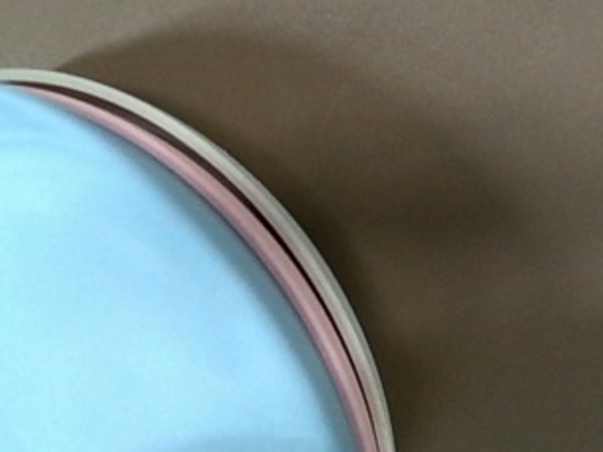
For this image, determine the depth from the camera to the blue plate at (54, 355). 221 mm
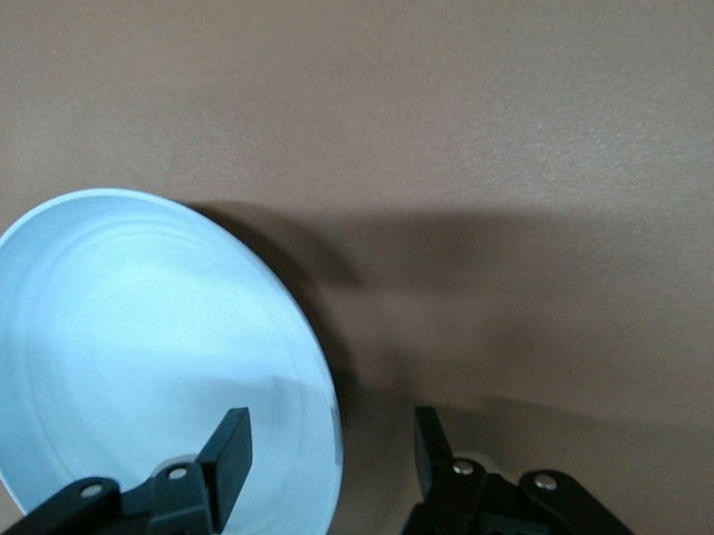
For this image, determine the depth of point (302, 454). 192 mm
